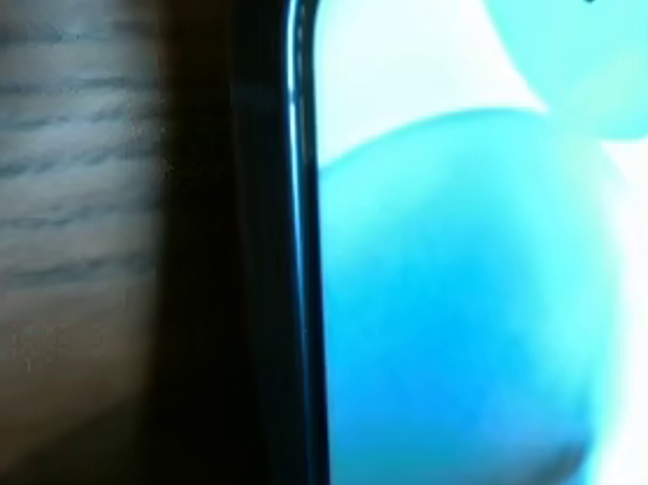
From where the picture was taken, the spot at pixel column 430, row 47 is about 2.7 in away.
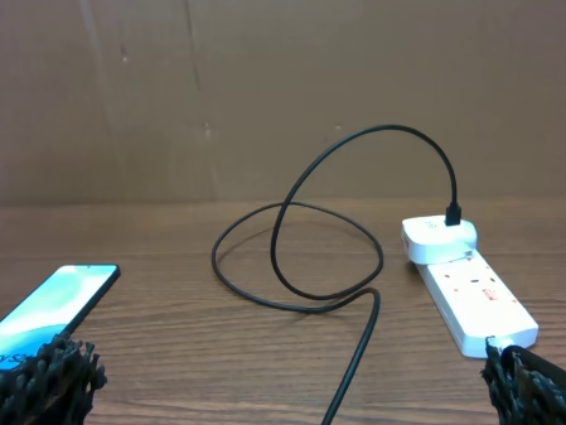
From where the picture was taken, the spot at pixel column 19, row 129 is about 25.2 in away.
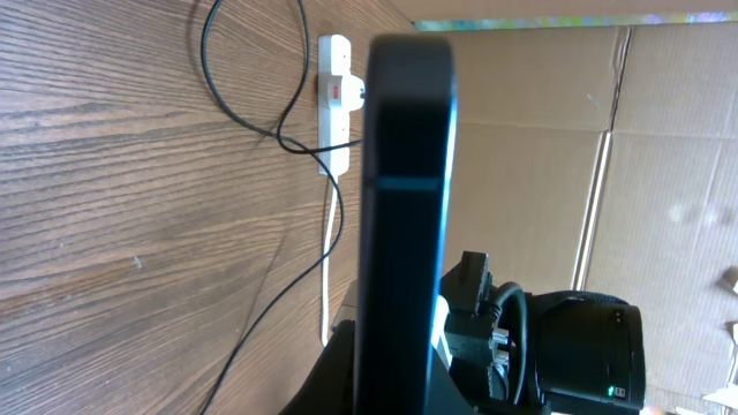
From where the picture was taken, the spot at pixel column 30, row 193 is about 10.1 in away.
